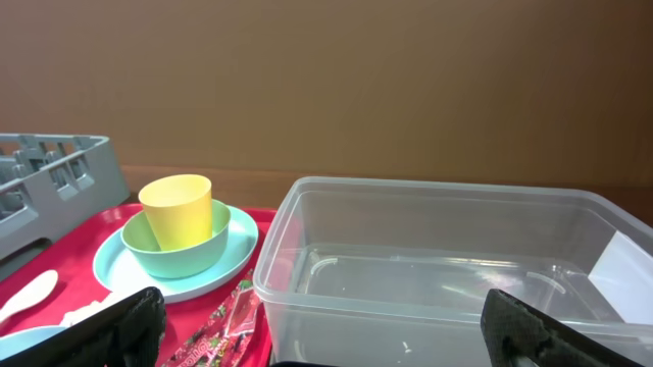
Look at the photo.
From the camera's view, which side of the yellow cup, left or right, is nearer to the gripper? right
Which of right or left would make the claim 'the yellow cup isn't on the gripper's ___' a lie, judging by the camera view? left
